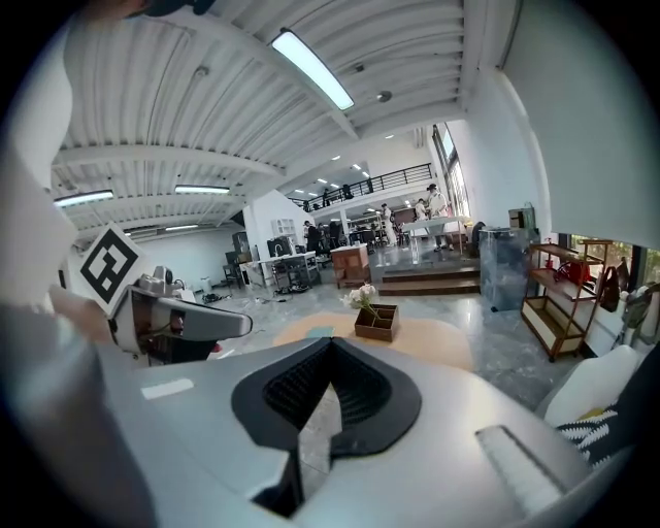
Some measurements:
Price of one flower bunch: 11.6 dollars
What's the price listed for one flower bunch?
11.6 dollars

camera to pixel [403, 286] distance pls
7.0 feet

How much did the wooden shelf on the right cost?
I can't tell from the photo.

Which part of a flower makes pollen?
The anther, part of the stamen.

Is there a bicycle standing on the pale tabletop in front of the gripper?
No, there isn't.

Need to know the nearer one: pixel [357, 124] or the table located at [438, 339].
the table located at [438, 339]

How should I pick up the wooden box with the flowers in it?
Hold the box by its sides and keep it level so the flowers don't tip out.

